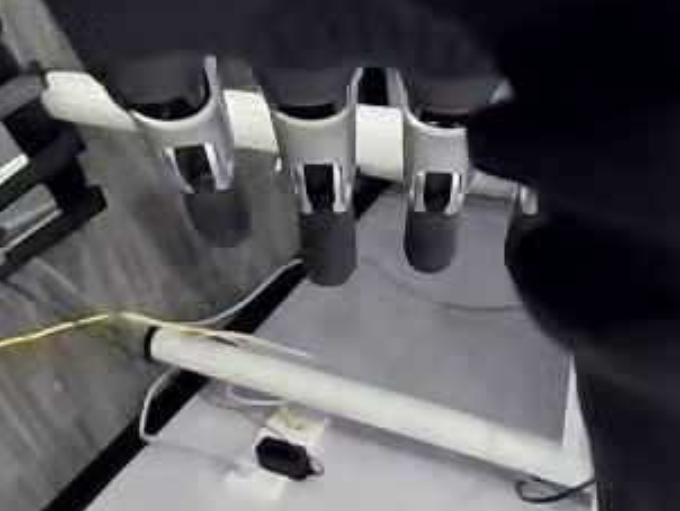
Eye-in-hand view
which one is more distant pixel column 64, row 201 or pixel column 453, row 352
Pixel column 453, row 352
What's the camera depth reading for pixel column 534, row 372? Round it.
0.98 meters
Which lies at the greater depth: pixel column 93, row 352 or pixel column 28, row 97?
Pixel column 93, row 352
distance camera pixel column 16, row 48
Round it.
0.81 meters
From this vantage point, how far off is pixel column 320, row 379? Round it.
0.89 meters
